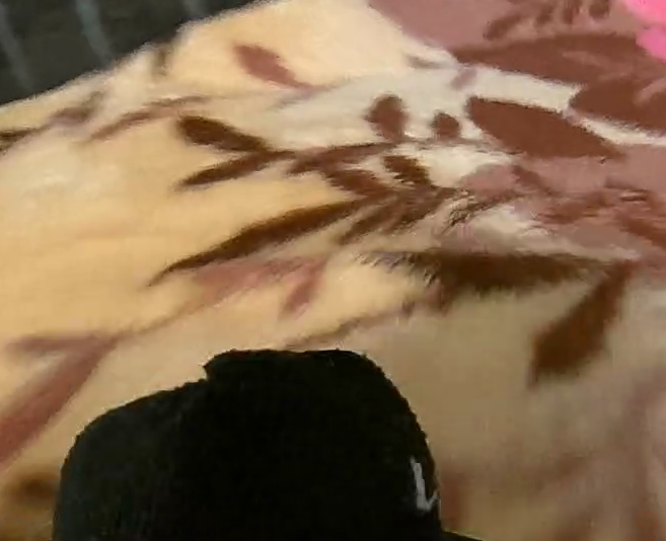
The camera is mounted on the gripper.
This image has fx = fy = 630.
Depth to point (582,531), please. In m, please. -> 0.138 m
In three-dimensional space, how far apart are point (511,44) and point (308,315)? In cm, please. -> 22.7 cm
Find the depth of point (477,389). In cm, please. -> 17.7 cm
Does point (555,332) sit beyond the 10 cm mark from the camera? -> yep
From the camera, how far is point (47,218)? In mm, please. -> 289 mm
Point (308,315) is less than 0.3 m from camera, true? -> yep
